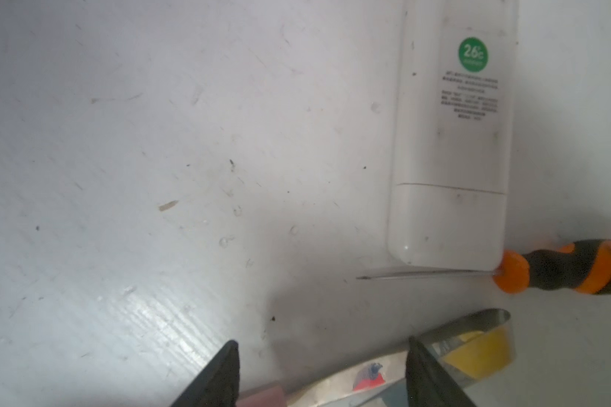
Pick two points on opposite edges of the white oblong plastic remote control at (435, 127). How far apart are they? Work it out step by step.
Actual size ≈ 5.5 cm
Endpoints: (395, 125), (511, 133)
Apparent size = sqrt((511 - 395)^2 + (133 - 125)^2) = 116 px
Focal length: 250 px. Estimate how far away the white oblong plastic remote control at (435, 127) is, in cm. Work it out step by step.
Distance = focal length * actual size / apparent size = 250 * 5.5 / 116 = 11.9 cm
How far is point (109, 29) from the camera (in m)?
0.10
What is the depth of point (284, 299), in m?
0.12
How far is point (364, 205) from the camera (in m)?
0.12
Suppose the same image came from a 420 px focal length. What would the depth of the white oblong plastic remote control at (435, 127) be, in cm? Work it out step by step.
Distance = focal length * actual size / apparent size = 420 * 5.5 / 116 = 19.9 cm
